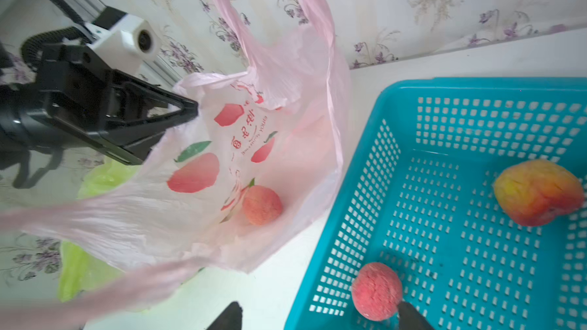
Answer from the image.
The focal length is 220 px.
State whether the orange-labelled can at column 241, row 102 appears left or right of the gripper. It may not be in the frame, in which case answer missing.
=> missing
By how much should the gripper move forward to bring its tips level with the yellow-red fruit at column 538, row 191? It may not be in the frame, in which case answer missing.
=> Roughly 14.3 cm
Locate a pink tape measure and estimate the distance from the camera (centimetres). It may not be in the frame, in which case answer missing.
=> missing
